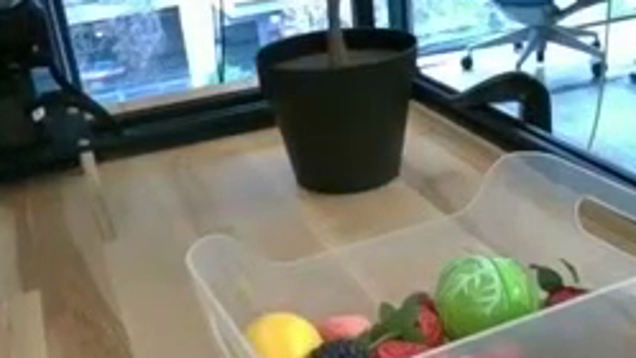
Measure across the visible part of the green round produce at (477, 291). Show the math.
True size ≈ 4.6 cm
Opposite edges: (436, 307), (527, 273)
Size in the image = sqrt((527 - 436)^2 + (307 - 273)^2) = 97 px
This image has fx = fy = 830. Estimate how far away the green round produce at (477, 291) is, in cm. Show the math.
Distance = focal length * true size / size in the image = 830 * 4.6 / 97 = 39.4 cm
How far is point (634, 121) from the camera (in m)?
2.976
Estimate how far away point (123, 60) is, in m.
3.347
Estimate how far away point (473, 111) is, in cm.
72.2
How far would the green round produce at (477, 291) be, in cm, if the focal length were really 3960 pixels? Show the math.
Distance = focal length * true size / size in the image = 3960 * 4.6 / 97 = 187.8 cm
